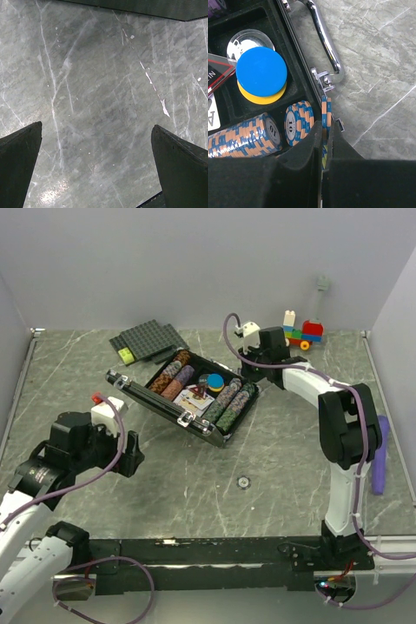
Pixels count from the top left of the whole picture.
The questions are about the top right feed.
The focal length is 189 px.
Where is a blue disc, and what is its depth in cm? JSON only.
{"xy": [261, 71], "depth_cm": 18.6}
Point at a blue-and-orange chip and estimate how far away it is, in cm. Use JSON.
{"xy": [326, 108], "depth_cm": 13.8}
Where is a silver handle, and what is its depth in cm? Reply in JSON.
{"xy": [325, 39], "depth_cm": 20.3}
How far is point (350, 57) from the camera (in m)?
0.214
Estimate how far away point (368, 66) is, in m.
0.215
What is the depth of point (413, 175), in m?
0.032
